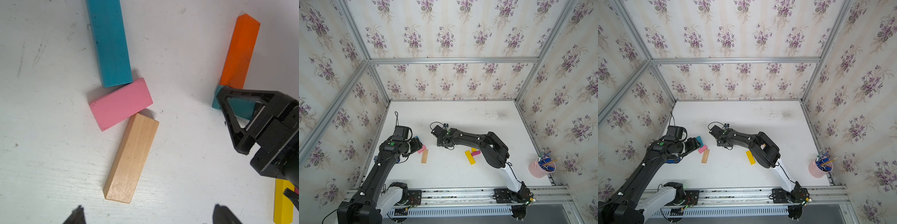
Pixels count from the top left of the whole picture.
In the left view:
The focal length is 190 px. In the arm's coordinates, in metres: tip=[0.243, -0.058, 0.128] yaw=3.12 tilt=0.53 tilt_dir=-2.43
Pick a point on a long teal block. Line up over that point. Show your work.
Long teal block: pixel (107, 32)
Going straight down, the gripper lands at: (108, 144)
Gap right in the picture ~ 0.000 m
Gap up in the picture ~ 0.104 m
Picture right, in the arm's axes = (cos(yaw), sin(yaw)) = (cos(3.12), sin(3.12)) = (-1.000, 0.022)
Picture up, in the arm's axes = (-sin(yaw), cos(yaw)) = (-0.022, -1.000)
Move = gap right * picture right + gap up * picture up = 0.000 * (-1.000, 0.022) + 0.104 * (-0.022, -1.000) = (-0.002, -0.104) m
Target = tip + move = (0.243, -0.058) + (-0.002, -0.104) = (0.241, -0.162) m
Distance to move = sqrt((-0.002)**2 + (-0.104)**2) = 0.104 m
Lined up already (within 0.02 m)? 0.104 >= 0.02, so no
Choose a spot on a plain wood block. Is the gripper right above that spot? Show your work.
Plain wood block: pixel (130, 158)
Going straight down, the gripper lands at: (108, 144)
Gap right in the picture ~ 0.020 m
Gap up in the picture ~ -0.013 m
Picture right, in the arm's axes = (cos(yaw), sin(yaw)) = (cos(3.12), sin(3.12)) = (-1.000, 0.022)
Picture up, in the arm's axes = (-sin(yaw), cos(yaw)) = (-0.022, -1.000)
Move = gap right * picture right + gap up * picture up = 0.020 * (-1.000, 0.022) + (-0.013) * (-0.022, -1.000) = (-0.020, 0.013) m
Target = tip + move = (0.243, -0.058) + (-0.020, 0.013) = (0.223, -0.045) m
Distance to move = sqrt((-0.020)**2 + 0.013**2) = 0.024 m
Lined up (within 0.02 m)? 0.024 >= 0.02, so no
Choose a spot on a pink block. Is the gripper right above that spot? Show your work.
Pink block: pixel (120, 104)
Going straight down, the gripper lands at: (108, 144)
Gap right in the picture ~ 0.011 m
Gap up in the picture ~ 0.040 m
Picture right, in the arm's axes = (cos(yaw), sin(yaw)) = (cos(3.12), sin(3.12)) = (-1.000, 0.022)
Picture up, in the arm's axes = (-sin(yaw), cos(yaw)) = (-0.022, -1.000)
Move = gap right * picture right + gap up * picture up = 0.011 * (-1.000, 0.022) + 0.040 * (-0.022, -1.000) = (-0.012, -0.040) m
Target = tip + move = (0.243, -0.058) + (-0.012, -0.040) = (0.231, -0.098) m
Distance to move = sqrt((-0.012)**2 + (-0.040)**2) = 0.042 m
Lined up (within 0.02 m)? 0.042 >= 0.02, so no
